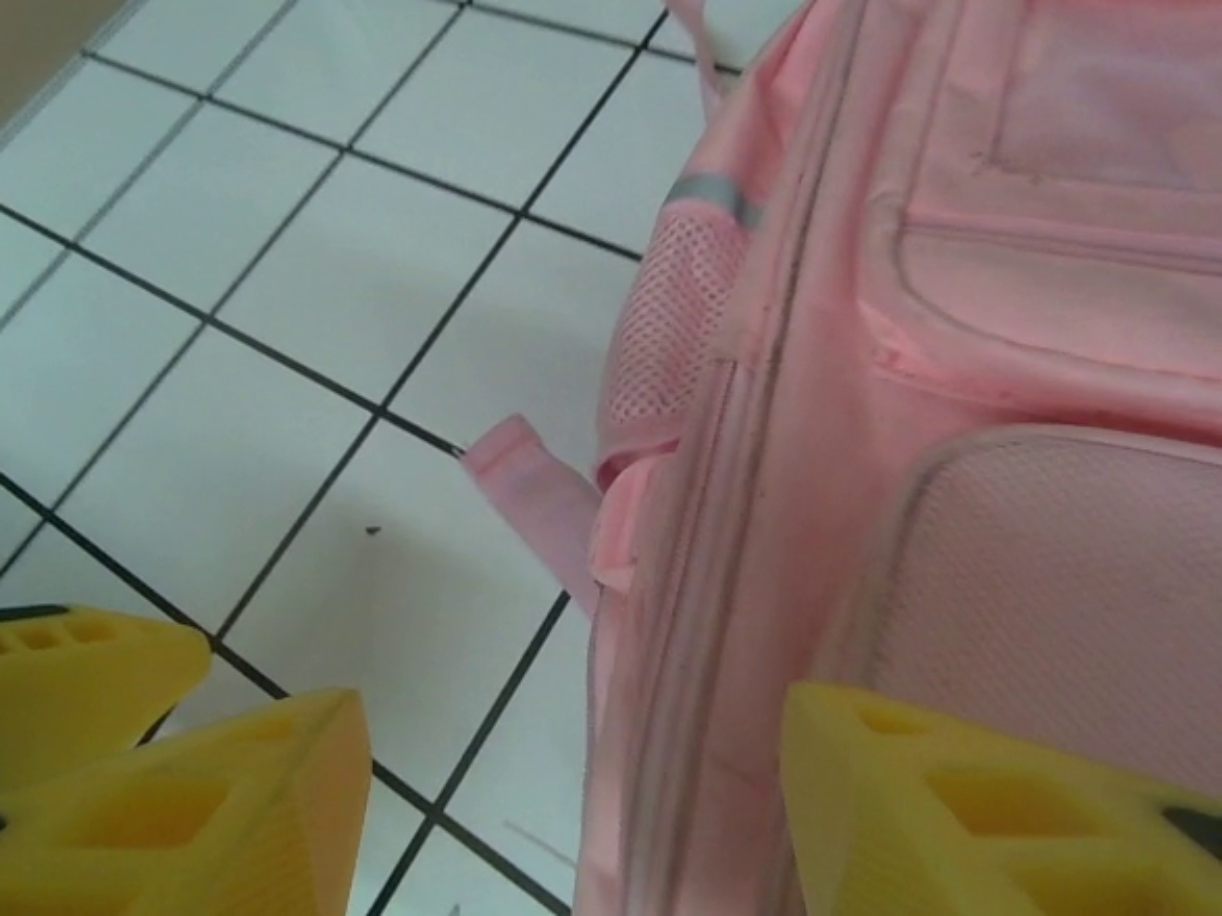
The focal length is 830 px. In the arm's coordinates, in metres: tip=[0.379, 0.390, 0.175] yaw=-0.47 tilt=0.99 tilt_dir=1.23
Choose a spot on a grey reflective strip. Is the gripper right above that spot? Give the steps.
Grey reflective strip: pixel (715, 188)
Spot straight below the gripper: (688, 819)
Error right in the picture ≈ 0.028 m
Error up in the picture ≈ 0.162 m
Picture right, in the arm's axes = (cos(yaw), sin(yaw)) = (cos(-0.47), sin(-0.47)) = (0.892, -0.453)
Picture up, in the arm's axes = (-sin(yaw), cos(yaw)) = (0.453, 0.892)
Move = error right * picture right + error up * picture up = 0.028 * (0.892, -0.453) + 0.162 * (0.453, 0.892) = (0.098, 0.132) m
Target = tip + move = (0.379, 0.390) + (0.098, 0.132) = (0.477, 0.522) m
Length of the move = sqrt(0.098^2 + 0.132^2) = 0.164 m
Lined up (within 0.02 m)? 0.164 >= 0.02, so no
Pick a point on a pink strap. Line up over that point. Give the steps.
Pink strap: pixel (536, 490)
Spot straight below the gripper: (688, 819)
Error right in the picture ≈ -0.042 m
Error up in the picture ≈ 0.103 m
Picture right, in the arm's axes = (cos(yaw), sin(yaw)) = (cos(-0.47), sin(-0.47)) = (0.892, -0.453)
Picture up, in the arm's axes = (-sin(yaw), cos(yaw)) = (0.453, 0.892)
Move = error right * picture right + error up * picture up = -0.042 * (0.892, -0.453) + 0.103 * (0.453, 0.892) = (0.009, 0.111) m
Target = tip + move = (0.379, 0.390) + (0.009, 0.111) = (0.388, 0.501) m
Length of the move = sqrt(0.009^2 + 0.111^2) = 0.111 m
Lined up to begin with (within 0.02 m)? 0.111 >= 0.02, so no
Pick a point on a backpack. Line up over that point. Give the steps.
Backpack: pixel (910, 415)
Spot straight below the gripper: (688, 819)
Error right in the picture ≈ 0.061 m
Error up in the picture ≈ 0.070 m
Picture right, in the arm's axes = (cos(yaw), sin(yaw)) = (cos(-0.47), sin(-0.47)) = (0.892, -0.453)
Picture up, in the arm's axes = (-sin(yaw), cos(yaw)) = (0.453, 0.892)
Move = error right * picture right + error up * picture up = 0.061 * (0.892, -0.453) + 0.070 * (0.453, 0.892) = (0.086, 0.035) m
Target = tip + move = (0.379, 0.390) + (0.086, 0.035) = (0.465, 0.425) m
Length of the move = sqrt(0.086^2 + 0.035^2) = 0.093 m
Lined up to begin with (within 0.02 m)? 0.093 >= 0.02, so no
